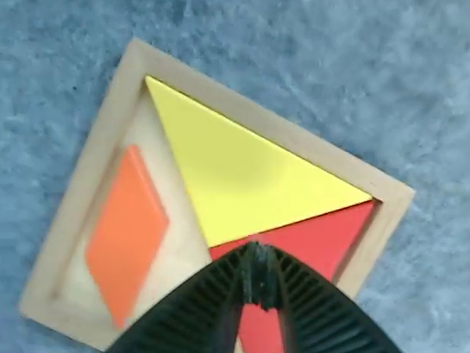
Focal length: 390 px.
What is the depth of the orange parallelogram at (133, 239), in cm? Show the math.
Actual size ≈ 2.8 cm
Edge pixels: (96, 224), (158, 249)
Size in pixels = √((158 - 96)² + (249 - 224)²) = 67 px
Depth = focal length × actual size / size in pixels = 390 × 2.8 / 67 = 16.3 cm
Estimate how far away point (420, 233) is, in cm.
17.6
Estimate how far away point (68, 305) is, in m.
0.17
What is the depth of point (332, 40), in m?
0.16
